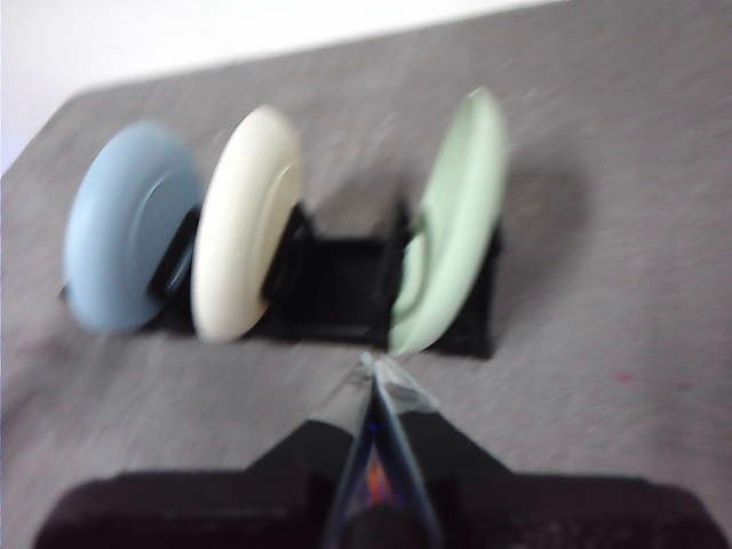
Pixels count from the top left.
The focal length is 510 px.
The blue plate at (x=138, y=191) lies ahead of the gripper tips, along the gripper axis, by 30.4 centimeters.
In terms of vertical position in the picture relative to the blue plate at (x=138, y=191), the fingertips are further down.
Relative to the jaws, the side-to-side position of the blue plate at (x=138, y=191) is 19.2 centimeters left.
